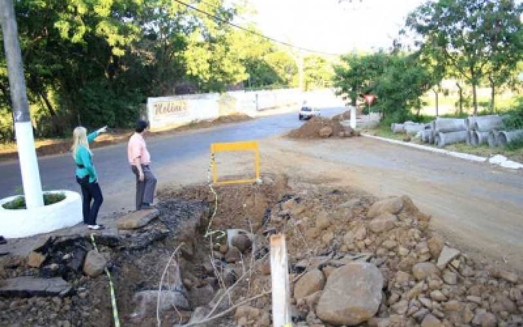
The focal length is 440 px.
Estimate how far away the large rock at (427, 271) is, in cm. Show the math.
Endpoints: (412, 274), (436, 266)
Real size ≈ 23.0 cm
Size in pixels = √((436 - 412)² + (274 - 266)²) = 25 px
Depth = focal length · real size / size in pixels = 440 · 23.0 / 25 = 404.8 cm
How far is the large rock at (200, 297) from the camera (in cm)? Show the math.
Endpoints: (188, 299), (215, 293)
Real size ≈ 36.0 cm
Size in pixels = √((215 - 188)² + (299 - 293)²) = 28 px
Depth = focal length · real size / size in pixels = 440 · 36.0 / 28 = 565.7 cm
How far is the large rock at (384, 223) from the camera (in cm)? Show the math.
Endpoints: (369, 226), (396, 219)
Real size ≈ 32.3 cm
Size in pixels = √((396 - 369)² + (226 - 219)²) = 28 px
Depth = focal length · real size / size in pixels = 440 · 32.3 / 28 = 507.6 cm
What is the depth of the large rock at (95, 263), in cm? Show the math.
Endpoints: (94, 249), (94, 276)
Real size ≈ 33.3 cm
Size in pixels = 276 - 249 = 27 px
Depth = focal length · real size / size in pixels = 440 · 33.3 / 27 = 542.7 cm
